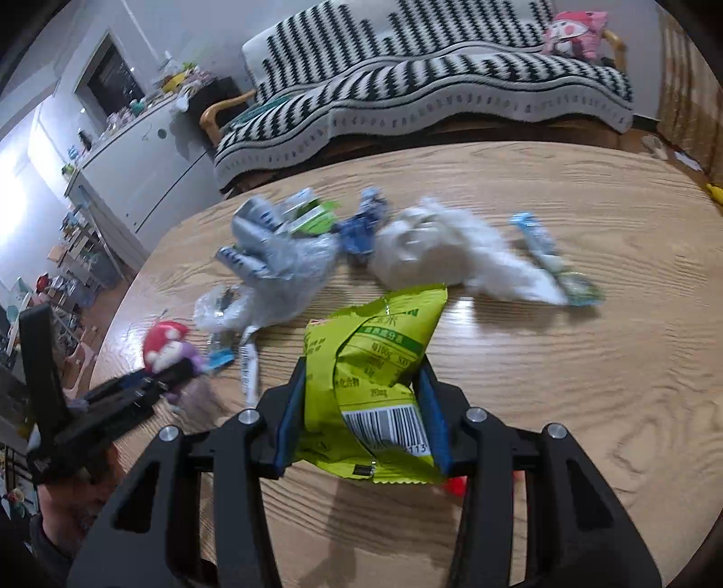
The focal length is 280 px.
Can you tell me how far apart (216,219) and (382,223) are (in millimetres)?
379

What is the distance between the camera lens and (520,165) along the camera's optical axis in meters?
0.28

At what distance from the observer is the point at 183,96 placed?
94.1 centimetres

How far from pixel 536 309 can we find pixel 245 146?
105.5cm

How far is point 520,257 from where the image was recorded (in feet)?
0.68

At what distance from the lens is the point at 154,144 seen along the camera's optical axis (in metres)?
0.96

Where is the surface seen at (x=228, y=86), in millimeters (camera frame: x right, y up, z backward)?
(-787, 1231, -1123)

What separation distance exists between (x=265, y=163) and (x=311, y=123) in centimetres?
25.0

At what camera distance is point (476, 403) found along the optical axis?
6.23 inches

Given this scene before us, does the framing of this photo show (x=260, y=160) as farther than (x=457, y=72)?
Yes

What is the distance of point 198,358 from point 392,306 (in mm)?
189

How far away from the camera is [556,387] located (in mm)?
142

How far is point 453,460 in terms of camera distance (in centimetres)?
6.3

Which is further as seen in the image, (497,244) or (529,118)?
(529,118)

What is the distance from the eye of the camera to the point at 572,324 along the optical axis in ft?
0.52

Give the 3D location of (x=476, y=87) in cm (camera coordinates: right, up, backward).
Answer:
(32.8, 60.6, -57.9)

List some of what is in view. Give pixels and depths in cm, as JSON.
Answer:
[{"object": "crinkly green snack bag", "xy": [375, 376], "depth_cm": 9.8}, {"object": "wood-grain table", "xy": [588, 362], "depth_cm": 14.0}]

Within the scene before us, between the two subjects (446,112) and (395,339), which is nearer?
(395,339)
